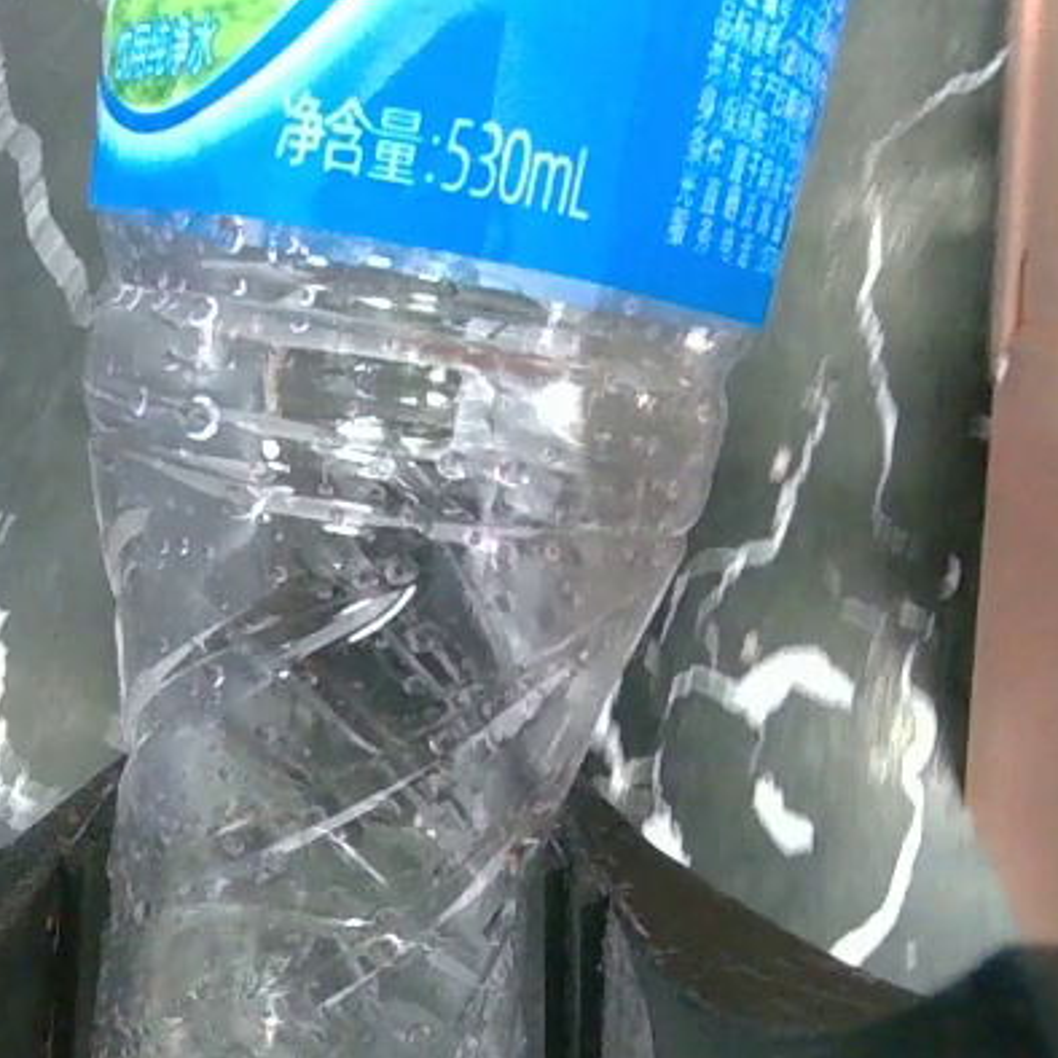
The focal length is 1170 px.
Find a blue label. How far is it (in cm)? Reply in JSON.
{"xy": [551, 130], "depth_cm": 8.3}
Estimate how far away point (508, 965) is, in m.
0.114
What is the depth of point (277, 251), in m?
0.088
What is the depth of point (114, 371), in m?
0.099
